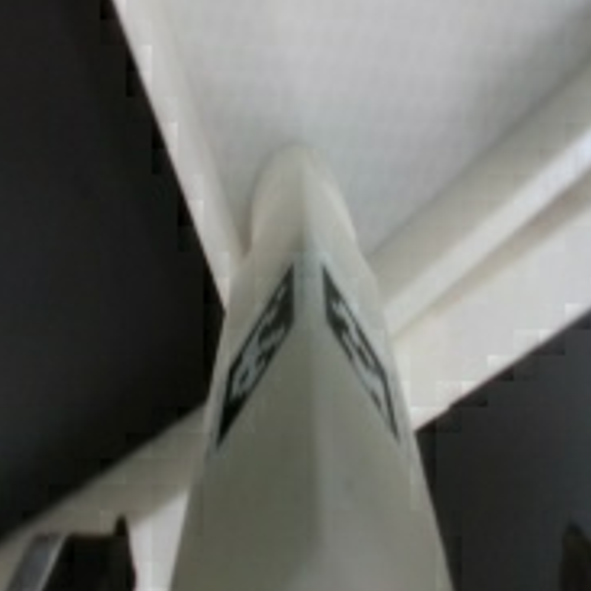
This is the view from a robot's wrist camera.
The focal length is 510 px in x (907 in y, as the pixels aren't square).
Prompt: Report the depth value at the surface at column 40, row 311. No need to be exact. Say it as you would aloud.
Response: eighteen centimetres

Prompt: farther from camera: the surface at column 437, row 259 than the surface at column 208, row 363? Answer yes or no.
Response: no

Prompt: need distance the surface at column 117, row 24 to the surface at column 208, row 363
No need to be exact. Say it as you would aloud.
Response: seven centimetres

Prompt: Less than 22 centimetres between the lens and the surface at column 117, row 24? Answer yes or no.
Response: yes

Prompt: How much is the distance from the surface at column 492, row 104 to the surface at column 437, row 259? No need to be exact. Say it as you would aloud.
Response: four centimetres

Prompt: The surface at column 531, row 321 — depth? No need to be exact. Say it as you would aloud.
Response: seventeen centimetres

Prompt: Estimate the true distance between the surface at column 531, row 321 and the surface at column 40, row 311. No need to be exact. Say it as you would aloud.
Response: seventeen centimetres

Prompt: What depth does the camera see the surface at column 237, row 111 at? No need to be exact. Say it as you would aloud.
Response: seventeen centimetres

